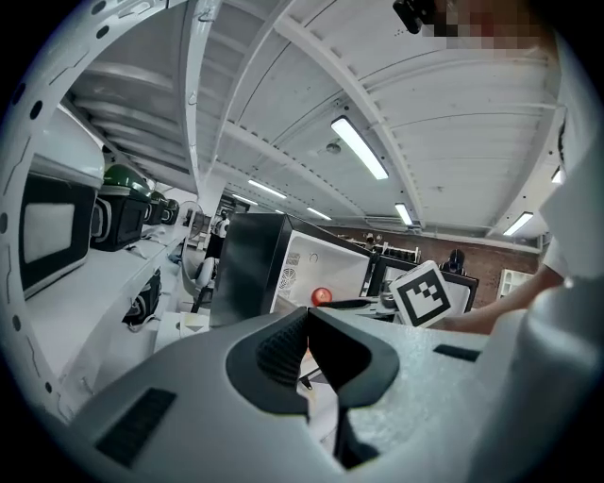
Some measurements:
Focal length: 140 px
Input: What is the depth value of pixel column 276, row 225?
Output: ~0.24 m.
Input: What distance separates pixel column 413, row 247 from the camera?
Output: ~3.72 m.
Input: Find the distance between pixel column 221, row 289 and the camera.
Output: ~0.39 m.
